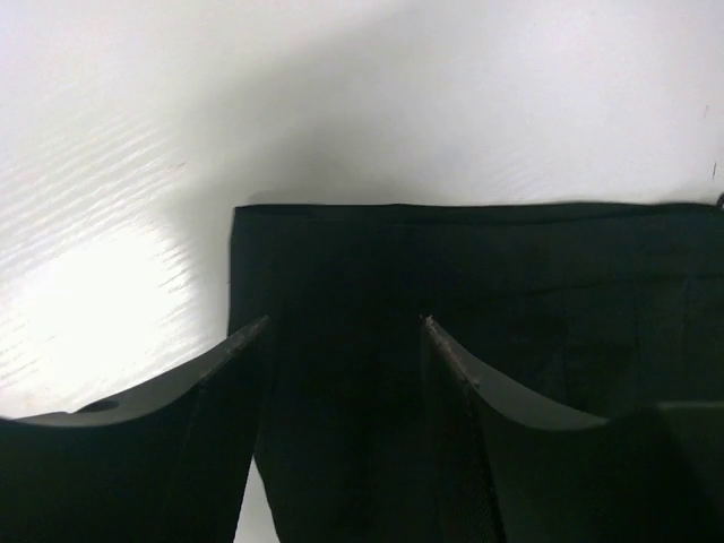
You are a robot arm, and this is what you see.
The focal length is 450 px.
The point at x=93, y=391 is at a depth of 19.2 cm.
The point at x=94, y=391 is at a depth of 19.2 cm.
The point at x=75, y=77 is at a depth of 17.4 cm.
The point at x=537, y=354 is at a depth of 23.4 cm.
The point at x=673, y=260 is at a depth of 25.6 cm.
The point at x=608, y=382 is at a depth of 24.8 cm.
